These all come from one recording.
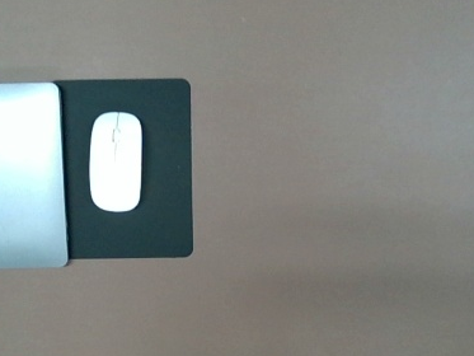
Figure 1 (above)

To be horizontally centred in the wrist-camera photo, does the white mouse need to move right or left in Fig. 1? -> Right.
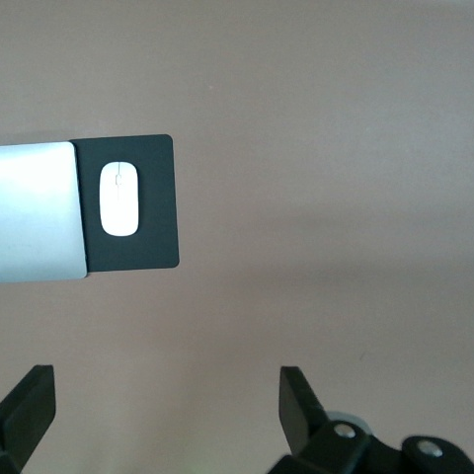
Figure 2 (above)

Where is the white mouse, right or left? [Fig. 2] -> Left.
